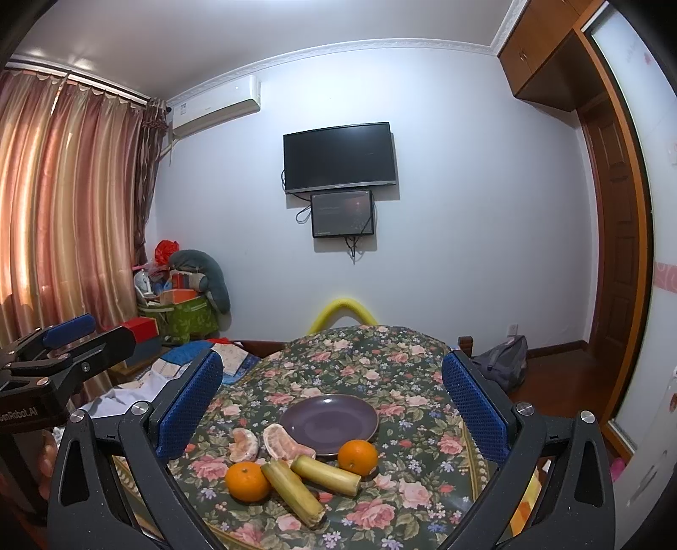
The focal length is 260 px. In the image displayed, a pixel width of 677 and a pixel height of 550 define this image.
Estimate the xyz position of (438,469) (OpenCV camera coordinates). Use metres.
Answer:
(0.179, 0.312, 0.323)

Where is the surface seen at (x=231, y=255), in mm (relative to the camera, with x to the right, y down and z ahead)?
(-748, -193, 1877)

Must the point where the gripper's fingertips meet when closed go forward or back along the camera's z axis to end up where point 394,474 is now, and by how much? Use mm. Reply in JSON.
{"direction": "forward", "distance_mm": 189}

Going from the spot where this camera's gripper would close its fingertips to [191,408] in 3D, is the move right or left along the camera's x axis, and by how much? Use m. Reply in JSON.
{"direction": "left", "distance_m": 0.053}

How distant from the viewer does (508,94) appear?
127.6 centimetres

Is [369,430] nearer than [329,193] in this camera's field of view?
Yes

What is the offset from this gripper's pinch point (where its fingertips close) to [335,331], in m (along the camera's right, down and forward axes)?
(0.017, 0.150, 0.820)

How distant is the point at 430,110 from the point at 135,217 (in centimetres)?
246.3

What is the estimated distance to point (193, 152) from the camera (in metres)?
1.837

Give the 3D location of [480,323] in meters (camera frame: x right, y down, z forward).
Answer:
(1.059, 0.297, 1.616)

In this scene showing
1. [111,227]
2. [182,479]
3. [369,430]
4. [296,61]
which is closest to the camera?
[182,479]

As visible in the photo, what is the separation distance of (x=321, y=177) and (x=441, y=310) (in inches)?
46.62

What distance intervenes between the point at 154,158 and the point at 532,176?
309.9 cm

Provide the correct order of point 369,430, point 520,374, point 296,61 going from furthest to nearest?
1. point 296,61
2. point 520,374
3. point 369,430

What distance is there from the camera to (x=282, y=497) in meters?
0.253

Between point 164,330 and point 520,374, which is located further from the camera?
point 164,330

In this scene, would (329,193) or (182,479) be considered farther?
(329,193)

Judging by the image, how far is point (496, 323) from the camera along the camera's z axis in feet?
5.223

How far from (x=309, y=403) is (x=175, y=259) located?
69.75 inches

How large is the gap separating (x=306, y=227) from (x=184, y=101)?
1803 mm

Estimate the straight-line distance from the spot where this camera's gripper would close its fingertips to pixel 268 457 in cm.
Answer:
38.0

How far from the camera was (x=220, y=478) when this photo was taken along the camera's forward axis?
0.973 feet

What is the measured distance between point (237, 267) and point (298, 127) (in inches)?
44.41

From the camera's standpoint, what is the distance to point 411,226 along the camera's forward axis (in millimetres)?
1611

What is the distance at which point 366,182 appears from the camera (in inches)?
61.19

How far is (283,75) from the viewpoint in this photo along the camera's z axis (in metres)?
1.594

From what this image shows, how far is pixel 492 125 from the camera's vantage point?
53.80 inches
